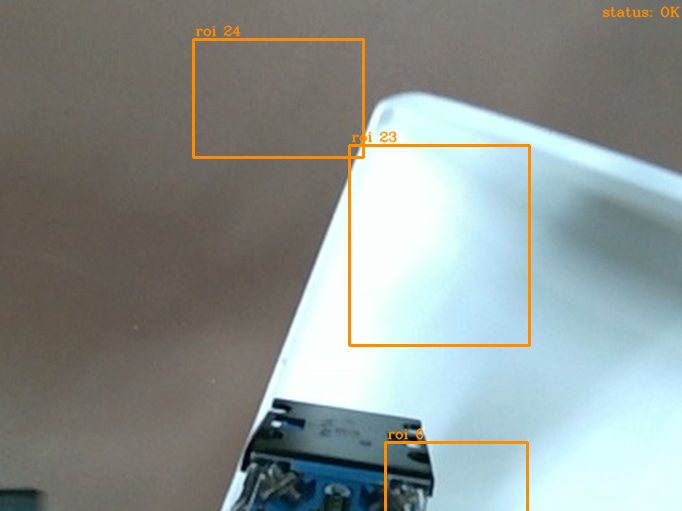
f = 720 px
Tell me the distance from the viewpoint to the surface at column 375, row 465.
0.136 meters.
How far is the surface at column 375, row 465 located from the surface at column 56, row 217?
0.352 meters.
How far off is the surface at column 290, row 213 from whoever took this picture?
0.429 meters.
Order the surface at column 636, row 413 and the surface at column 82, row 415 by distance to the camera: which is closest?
The surface at column 636, row 413.
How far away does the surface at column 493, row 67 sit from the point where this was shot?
0.416 meters.
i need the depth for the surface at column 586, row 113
0.417 meters.
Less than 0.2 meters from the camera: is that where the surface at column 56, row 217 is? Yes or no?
No.
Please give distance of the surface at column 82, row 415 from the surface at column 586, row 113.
0.356 meters.
